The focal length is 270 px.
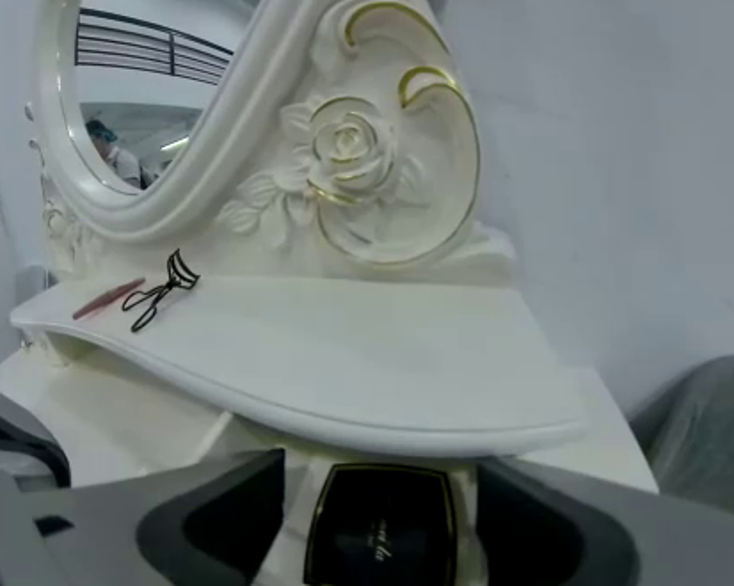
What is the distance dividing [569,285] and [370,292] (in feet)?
0.566

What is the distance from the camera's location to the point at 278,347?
5.55 inches

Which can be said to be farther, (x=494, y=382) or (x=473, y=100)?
(x=473, y=100)

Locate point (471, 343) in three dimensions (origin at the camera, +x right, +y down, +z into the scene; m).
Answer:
(0.056, 0.026, 0.134)

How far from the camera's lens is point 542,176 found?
0.574 ft

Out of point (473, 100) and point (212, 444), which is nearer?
point (212, 444)

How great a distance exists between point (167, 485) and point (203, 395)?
6.5cm

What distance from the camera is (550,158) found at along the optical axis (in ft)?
0.551

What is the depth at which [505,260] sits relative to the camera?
0.589 ft

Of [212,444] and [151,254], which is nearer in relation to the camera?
[212,444]

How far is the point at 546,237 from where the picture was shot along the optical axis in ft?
0.624

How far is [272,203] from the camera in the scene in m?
0.207

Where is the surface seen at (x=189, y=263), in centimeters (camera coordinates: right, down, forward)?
(-18.4, -3.4, 25.2)

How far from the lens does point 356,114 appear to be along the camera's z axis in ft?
0.501

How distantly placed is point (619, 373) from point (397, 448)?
289 mm

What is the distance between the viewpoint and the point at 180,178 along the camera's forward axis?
0.657ft

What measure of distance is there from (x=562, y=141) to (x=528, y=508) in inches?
8.90
